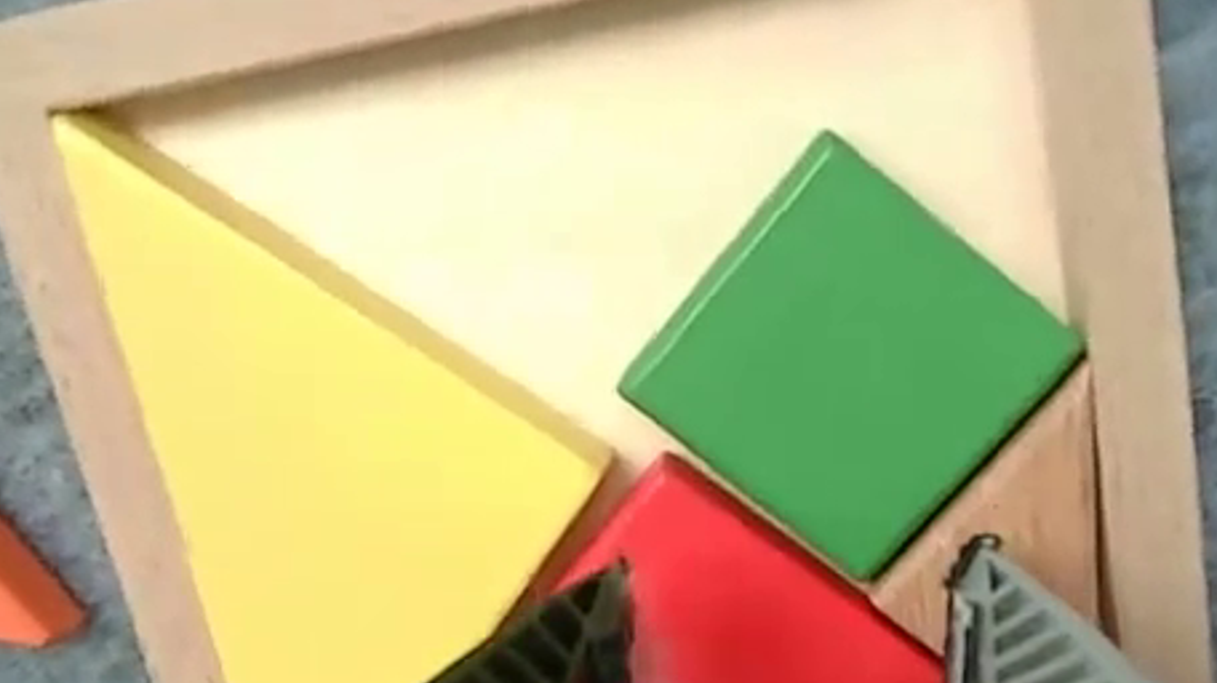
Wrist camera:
right or left: where does the green square have to go to get to the large yellow triangle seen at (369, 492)? Answer: Left
To reach the green square, which vertical direction in the picture must the large yellow triangle travel? Answer: Up
Is the green square too broad to fit between fingers with a 8 cm opening? Answer: No
